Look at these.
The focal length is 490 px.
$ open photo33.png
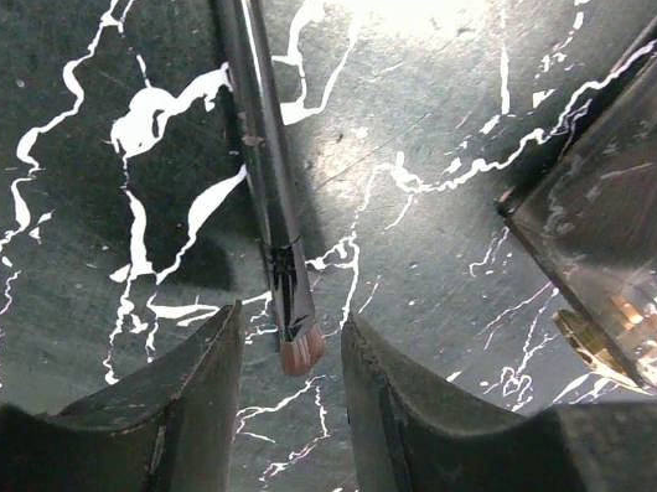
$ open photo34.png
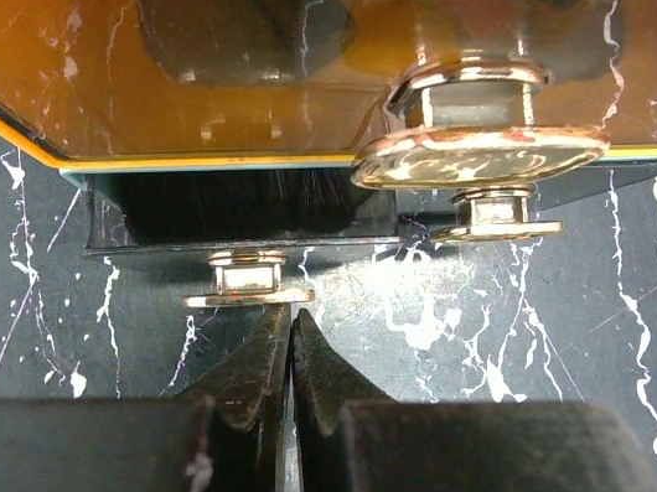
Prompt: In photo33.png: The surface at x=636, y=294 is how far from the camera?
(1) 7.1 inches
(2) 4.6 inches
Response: 2

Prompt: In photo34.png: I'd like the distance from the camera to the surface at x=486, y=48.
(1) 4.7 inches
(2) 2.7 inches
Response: 2

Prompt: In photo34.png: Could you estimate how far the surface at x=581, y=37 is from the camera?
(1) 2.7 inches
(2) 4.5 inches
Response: 1

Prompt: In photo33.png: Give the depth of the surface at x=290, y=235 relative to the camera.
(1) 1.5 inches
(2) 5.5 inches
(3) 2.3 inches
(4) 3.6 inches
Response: 2

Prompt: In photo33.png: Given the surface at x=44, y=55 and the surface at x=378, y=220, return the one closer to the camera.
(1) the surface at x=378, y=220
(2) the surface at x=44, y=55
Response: 2

